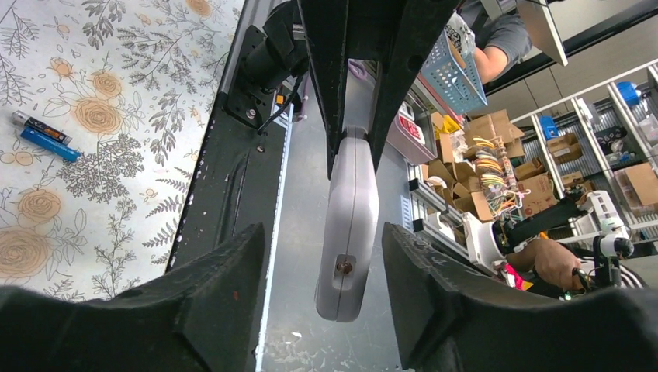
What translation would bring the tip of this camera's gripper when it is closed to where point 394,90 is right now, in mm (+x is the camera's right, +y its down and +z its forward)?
(33, -67, 13)

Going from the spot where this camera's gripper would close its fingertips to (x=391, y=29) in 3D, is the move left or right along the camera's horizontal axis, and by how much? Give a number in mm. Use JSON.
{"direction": "right", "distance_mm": 30}

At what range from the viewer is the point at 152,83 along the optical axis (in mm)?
394

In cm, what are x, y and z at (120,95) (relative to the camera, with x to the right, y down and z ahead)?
(-22.9, -10.2, 36.0)

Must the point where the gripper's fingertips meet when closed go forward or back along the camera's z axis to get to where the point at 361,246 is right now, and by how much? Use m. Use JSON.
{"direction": "back", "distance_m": 0.040}

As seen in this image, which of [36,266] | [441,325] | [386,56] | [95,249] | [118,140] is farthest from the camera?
[118,140]

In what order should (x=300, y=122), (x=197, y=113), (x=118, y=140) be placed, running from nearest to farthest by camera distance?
1. (x=118, y=140)
2. (x=197, y=113)
3. (x=300, y=122)

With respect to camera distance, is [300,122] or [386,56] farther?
[300,122]

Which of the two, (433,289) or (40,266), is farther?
(40,266)

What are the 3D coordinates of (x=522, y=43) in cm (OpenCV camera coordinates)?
(77.8, -59.4, 133.7)

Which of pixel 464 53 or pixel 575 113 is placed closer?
pixel 464 53

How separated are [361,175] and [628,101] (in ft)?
15.478

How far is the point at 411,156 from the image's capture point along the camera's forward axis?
85.1 centimetres

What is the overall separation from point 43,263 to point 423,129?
0.846 metres

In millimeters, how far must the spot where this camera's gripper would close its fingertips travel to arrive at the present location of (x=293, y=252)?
330

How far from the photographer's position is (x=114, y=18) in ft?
1.264

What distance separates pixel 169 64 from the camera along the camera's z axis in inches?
16.56

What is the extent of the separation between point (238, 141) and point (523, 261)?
0.839m

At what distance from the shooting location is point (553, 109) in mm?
4059

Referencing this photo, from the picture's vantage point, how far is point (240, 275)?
0.102 metres

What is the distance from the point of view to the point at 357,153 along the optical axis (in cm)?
15.0

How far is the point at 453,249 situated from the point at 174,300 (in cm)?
86.1

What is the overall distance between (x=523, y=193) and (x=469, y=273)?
12.448ft

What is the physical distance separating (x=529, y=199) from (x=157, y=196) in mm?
4080

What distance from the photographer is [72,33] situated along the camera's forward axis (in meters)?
0.344

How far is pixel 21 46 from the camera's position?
0.306m

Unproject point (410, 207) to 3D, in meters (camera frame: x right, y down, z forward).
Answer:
(0.188, 0.042, 0.790)
